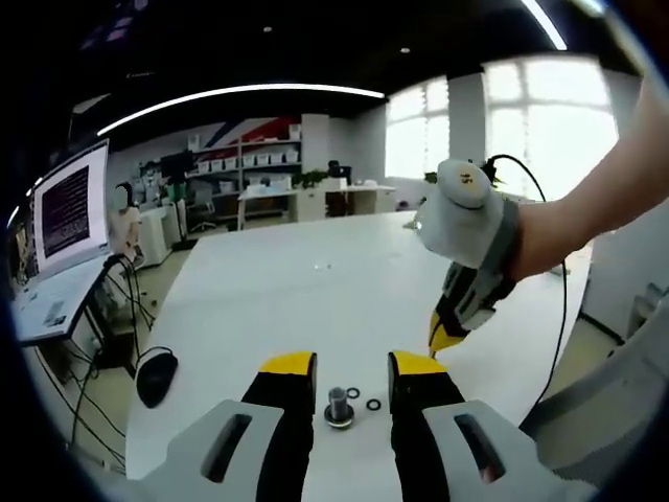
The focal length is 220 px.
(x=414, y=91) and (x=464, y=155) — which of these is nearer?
(x=464, y=155)

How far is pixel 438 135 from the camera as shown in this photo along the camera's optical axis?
2.889m

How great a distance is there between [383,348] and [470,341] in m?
0.161

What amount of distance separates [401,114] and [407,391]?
456.4 cm

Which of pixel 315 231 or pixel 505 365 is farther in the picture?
pixel 315 231

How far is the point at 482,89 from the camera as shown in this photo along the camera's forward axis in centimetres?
180.8

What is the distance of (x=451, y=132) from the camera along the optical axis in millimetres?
2568

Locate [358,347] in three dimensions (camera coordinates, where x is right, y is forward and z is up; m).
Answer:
(0.014, 0.340, -0.152)

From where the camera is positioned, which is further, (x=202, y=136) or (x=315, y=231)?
(x=202, y=136)

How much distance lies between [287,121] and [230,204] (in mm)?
2508

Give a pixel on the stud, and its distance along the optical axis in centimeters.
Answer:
[338, 404], 18.9 centimeters

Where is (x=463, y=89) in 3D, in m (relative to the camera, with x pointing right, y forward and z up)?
(1.545, 2.082, 2.240)

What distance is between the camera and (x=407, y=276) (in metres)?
0.569

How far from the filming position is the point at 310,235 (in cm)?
91.0

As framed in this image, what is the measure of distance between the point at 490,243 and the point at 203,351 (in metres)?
0.433

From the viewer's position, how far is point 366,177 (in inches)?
204.18

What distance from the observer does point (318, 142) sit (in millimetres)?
5109

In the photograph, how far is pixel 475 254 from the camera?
0.461 feet
